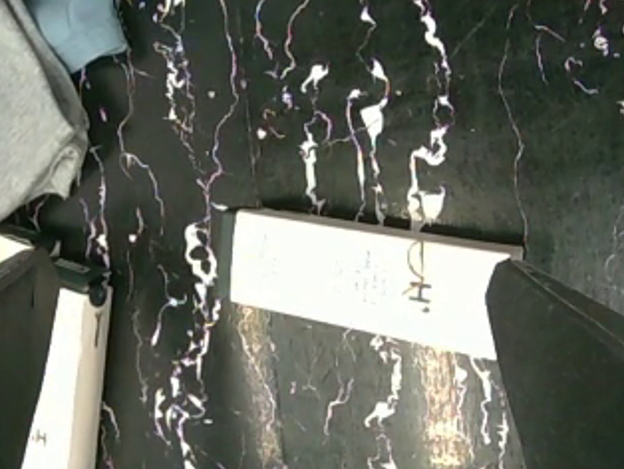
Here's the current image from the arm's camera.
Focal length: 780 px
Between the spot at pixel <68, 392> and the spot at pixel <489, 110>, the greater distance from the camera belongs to the spot at pixel <68, 392>.
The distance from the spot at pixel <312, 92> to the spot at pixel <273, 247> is 10.2 cm.
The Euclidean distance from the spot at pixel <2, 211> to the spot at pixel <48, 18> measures 15.4 cm.
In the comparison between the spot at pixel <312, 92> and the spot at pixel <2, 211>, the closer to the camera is the spot at pixel <312, 92>.
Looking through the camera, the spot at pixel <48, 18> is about 56.4 cm away.
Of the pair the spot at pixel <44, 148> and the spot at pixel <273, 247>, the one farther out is the spot at pixel <44, 148>.
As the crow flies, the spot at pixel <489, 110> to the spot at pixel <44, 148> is 32.1 cm.
